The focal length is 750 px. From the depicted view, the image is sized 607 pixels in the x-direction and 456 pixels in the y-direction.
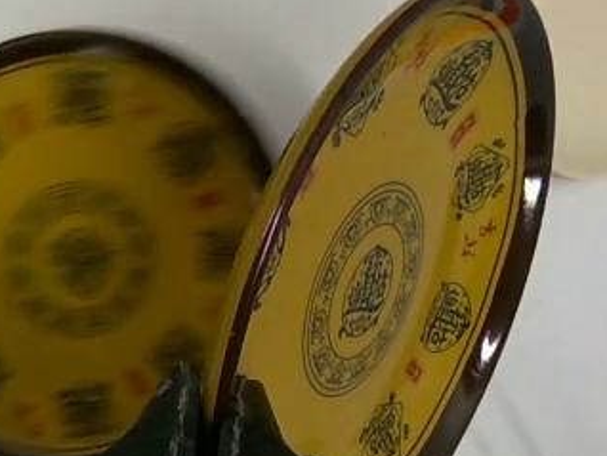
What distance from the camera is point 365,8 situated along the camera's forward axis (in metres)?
0.307

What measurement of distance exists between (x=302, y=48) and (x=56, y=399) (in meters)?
0.159

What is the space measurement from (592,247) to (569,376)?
0.233 feet

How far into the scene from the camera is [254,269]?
0.119m

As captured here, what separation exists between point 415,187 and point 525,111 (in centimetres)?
4.1

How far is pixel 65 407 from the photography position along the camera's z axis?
0.828ft

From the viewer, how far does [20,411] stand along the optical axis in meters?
0.243

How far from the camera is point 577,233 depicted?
39.5cm

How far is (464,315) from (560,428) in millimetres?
229

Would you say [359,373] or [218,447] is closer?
[218,447]

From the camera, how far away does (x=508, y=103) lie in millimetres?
203

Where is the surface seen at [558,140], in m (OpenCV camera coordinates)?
(0.117, -0.039, 0.361)

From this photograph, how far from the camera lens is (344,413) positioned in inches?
7.69

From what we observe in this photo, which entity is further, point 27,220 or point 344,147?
point 27,220

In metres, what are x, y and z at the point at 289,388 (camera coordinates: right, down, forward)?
(-0.003, 0.037, 0.170)

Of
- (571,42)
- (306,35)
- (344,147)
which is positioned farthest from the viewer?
(571,42)

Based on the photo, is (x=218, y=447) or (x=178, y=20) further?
(x=178, y=20)

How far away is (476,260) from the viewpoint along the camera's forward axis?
22.1 centimetres

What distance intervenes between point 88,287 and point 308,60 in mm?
121

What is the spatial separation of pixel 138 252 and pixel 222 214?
3.5 centimetres

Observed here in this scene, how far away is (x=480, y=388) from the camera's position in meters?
0.228

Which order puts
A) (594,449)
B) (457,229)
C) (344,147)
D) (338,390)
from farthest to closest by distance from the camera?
1. (594,449)
2. (457,229)
3. (338,390)
4. (344,147)

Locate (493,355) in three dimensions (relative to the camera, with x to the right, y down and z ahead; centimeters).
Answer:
(5.7, 3.9, 22.8)
